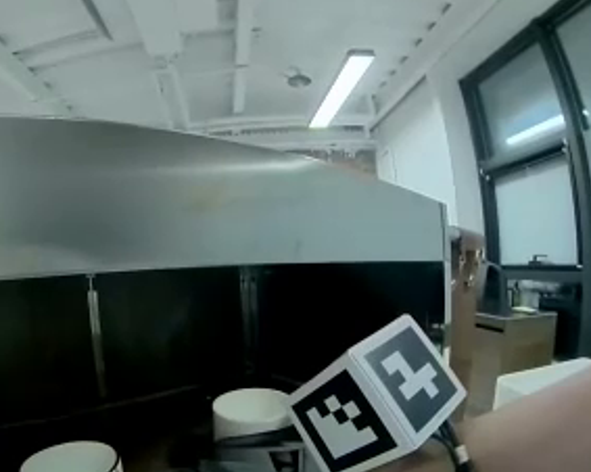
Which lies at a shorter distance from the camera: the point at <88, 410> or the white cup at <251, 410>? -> white cup at <251, 410>
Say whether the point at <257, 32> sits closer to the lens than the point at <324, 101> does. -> Yes.
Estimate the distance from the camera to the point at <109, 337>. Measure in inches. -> 19.0
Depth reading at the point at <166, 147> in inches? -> 6.3
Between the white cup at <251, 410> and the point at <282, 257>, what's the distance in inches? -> 6.5
